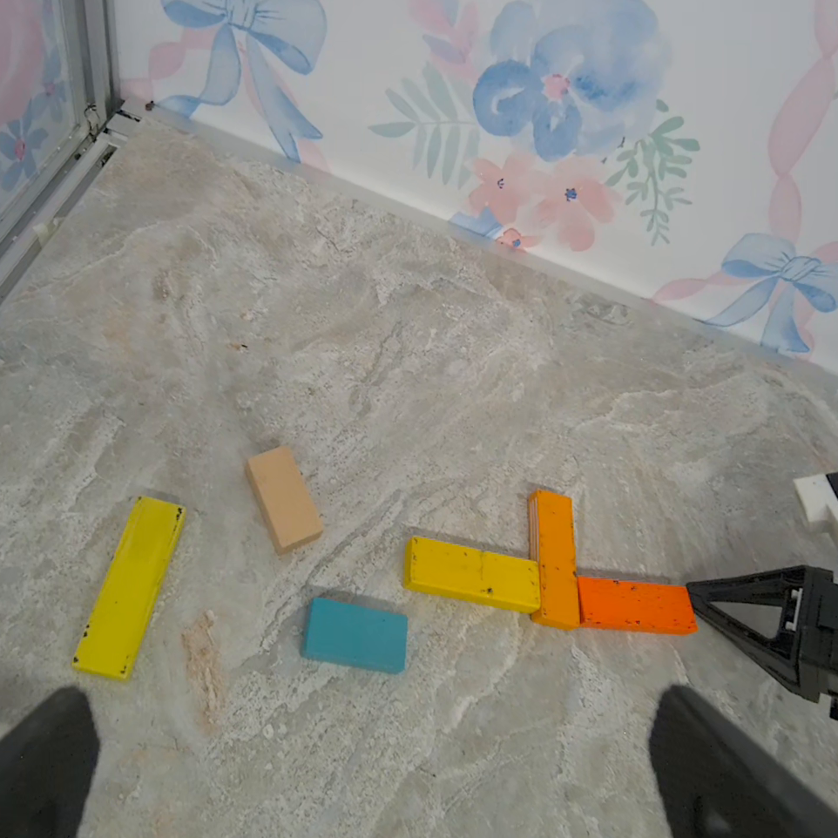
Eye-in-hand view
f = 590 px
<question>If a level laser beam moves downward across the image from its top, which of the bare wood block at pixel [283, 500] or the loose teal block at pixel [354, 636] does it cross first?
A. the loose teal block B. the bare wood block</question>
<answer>B.</answer>
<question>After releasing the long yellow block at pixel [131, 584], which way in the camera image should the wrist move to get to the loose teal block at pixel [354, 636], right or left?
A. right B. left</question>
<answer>A.</answer>
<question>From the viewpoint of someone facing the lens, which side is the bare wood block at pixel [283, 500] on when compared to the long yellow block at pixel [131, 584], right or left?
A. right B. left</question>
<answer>B.</answer>
